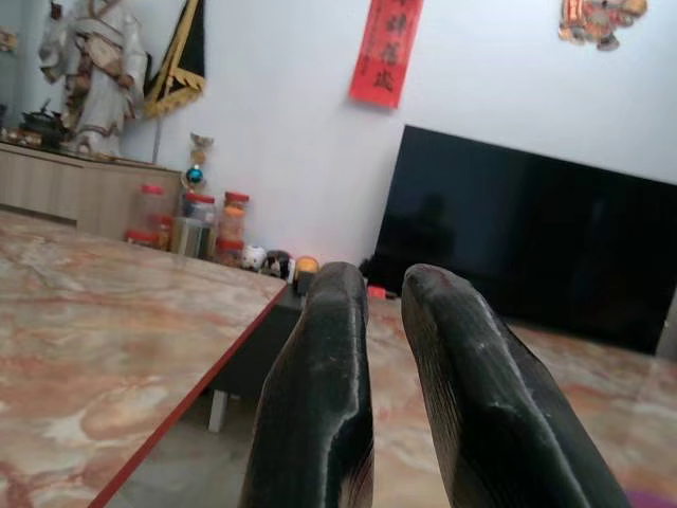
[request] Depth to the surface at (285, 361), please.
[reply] 6.7 cm.
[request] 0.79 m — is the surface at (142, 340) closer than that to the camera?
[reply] Yes
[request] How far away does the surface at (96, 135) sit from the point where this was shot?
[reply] About 147.5 cm.
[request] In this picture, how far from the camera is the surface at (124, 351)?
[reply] 47.7 cm from the camera.
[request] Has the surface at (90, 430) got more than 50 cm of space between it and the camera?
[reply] No
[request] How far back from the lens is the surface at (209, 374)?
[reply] Close to 48.0 cm.
